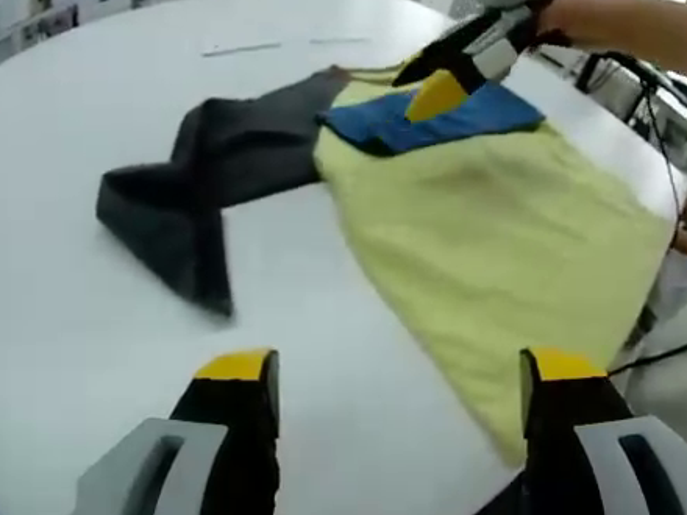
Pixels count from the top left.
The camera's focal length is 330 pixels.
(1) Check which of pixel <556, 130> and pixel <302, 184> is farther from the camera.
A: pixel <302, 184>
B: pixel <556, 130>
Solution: B: pixel <556, 130>
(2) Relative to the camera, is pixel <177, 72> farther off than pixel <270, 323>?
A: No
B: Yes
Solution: B: Yes
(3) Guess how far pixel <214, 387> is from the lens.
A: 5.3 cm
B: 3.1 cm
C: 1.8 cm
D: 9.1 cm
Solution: D: 9.1 cm
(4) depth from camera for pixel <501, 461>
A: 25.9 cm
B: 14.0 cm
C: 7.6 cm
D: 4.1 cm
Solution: B: 14.0 cm
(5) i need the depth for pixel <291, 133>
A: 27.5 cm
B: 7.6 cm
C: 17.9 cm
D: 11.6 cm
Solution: A: 27.5 cm
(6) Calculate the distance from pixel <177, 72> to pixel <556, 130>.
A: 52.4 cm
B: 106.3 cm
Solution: A: 52.4 cm
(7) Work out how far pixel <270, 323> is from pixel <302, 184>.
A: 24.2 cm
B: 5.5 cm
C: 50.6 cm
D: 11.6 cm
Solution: D: 11.6 cm
